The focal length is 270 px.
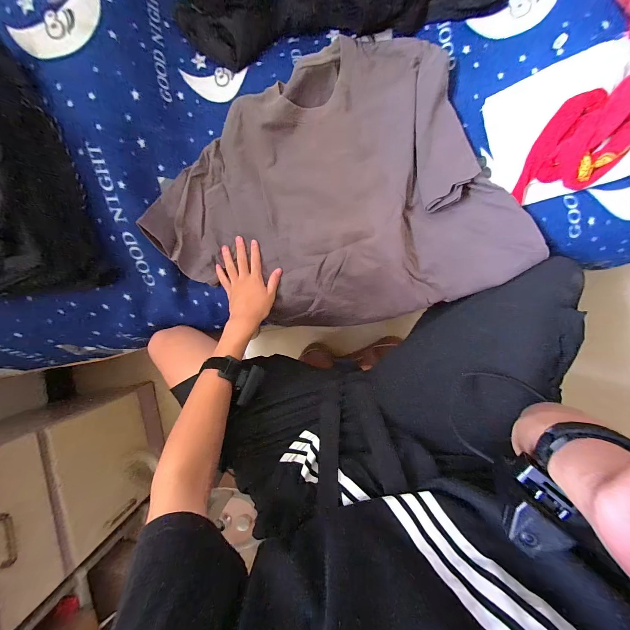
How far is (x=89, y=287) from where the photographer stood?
508 millimetres

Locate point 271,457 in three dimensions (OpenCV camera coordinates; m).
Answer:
(-0.069, 0.226, 0.422)

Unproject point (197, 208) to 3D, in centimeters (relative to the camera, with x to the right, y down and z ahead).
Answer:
(-23.1, -21.0, 52.6)

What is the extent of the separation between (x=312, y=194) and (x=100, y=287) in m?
0.447

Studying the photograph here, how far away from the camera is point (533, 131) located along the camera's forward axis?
0.443 metres

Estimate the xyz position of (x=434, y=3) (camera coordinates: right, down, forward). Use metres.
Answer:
(0.215, -0.562, 0.481)

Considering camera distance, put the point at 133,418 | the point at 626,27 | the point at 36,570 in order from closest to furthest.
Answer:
the point at 626,27 → the point at 36,570 → the point at 133,418

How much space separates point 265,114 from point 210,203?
19.8cm

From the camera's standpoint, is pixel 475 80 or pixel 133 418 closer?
pixel 475 80

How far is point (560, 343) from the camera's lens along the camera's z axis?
16.09 inches

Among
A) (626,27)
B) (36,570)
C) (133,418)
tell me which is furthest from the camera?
(133,418)

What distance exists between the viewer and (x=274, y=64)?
533 mm

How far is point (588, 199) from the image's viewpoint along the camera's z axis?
0.457 m

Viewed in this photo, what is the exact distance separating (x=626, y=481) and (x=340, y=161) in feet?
1.767

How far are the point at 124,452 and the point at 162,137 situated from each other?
1.105 meters

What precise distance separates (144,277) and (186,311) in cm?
9.9

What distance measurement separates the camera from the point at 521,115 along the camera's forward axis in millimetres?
457

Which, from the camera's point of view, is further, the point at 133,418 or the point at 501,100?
the point at 133,418

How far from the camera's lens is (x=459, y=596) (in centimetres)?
23.2

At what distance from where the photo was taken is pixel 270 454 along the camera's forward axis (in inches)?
16.73

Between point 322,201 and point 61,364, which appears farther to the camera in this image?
point 61,364

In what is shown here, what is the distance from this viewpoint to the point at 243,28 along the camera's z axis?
0.508m

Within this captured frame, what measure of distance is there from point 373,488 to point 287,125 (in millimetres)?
633
